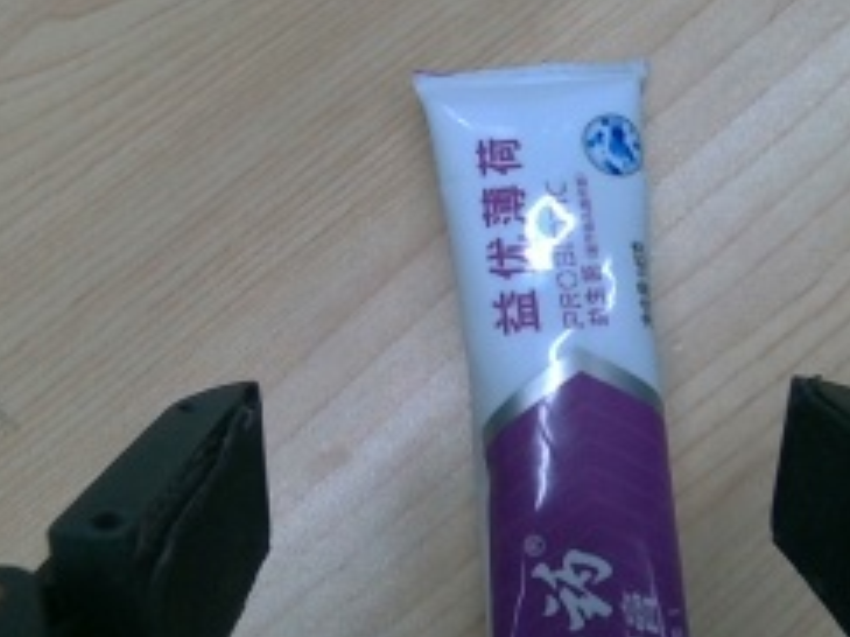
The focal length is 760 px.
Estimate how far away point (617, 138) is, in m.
0.142
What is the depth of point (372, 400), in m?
0.154
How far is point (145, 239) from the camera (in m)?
0.165
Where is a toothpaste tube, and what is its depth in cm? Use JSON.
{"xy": [533, 127], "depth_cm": 14.2}
